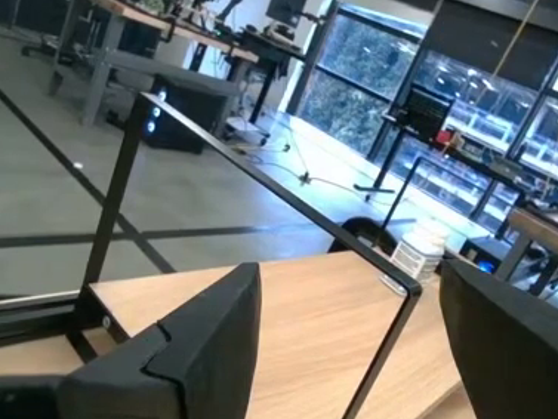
Q: I want to know how far pixel column 469, row 117 is from the camera. [feet]
A: 13.1
Q: How far into the scene is pixel column 530, row 17, counting from the camera in feet?
A: 12.3
Q: How far apart, point to point, are pixel column 70, row 345 and pixel column 480, row 162 in feet?
A: 11.2
Q: How much distance separates the camera from pixel column 398, row 14 in feet?
A: 14.1
Q: Which one is less deep in the scene, pixel column 480, row 162 or pixel column 434, row 65?
A: pixel column 480, row 162
Q: What's the camera's distance to pixel column 492, row 194 in feet?
A: 11.9
Q: Tell me the distance from the viewpoint to pixel column 70, row 345. [feet]
A: 1.1
Q: What's the 3D distance pixel column 530, row 17 to pixel column 398, row 14 in feet?
A: 3.7
